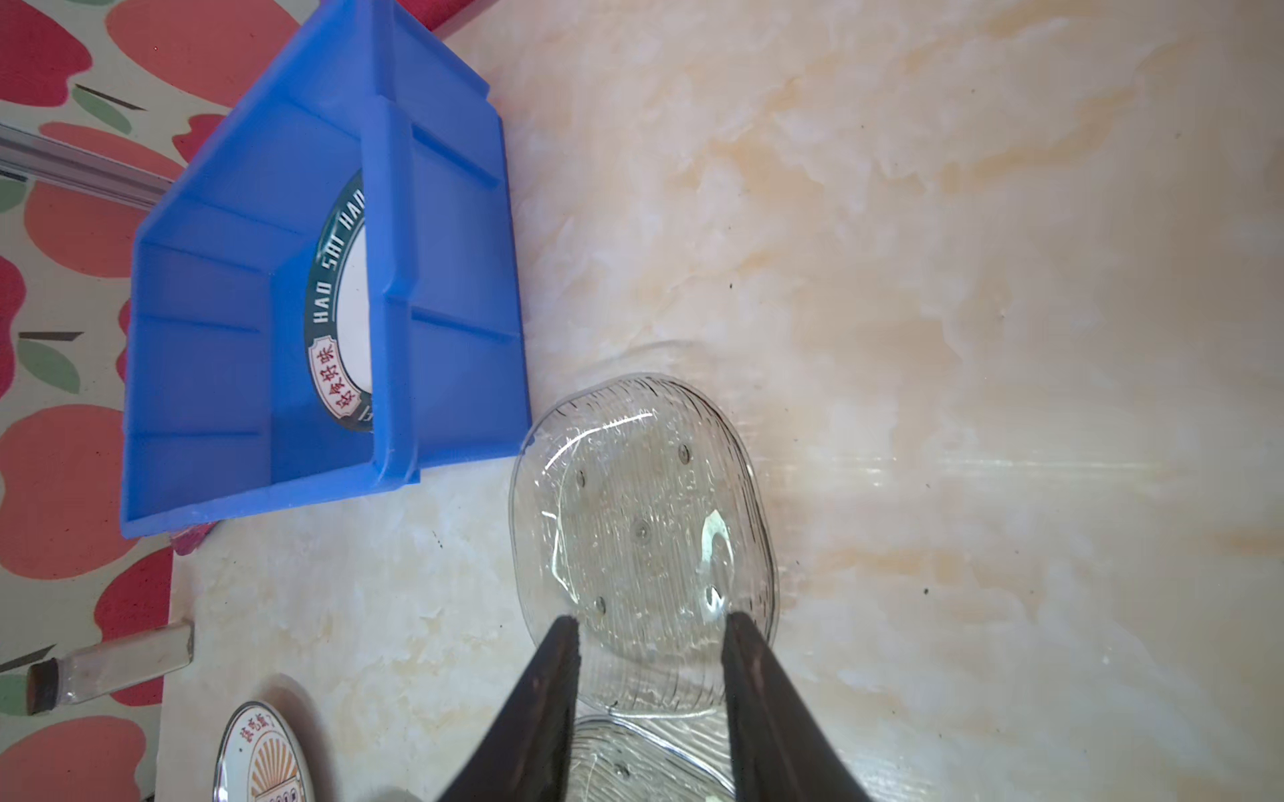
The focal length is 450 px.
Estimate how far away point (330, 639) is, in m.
0.37
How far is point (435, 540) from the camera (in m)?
0.31
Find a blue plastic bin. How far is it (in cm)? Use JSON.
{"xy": [368, 107], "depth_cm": 20.8}
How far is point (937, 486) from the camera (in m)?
0.17
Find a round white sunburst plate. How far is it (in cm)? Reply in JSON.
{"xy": [261, 772], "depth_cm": 39.7}
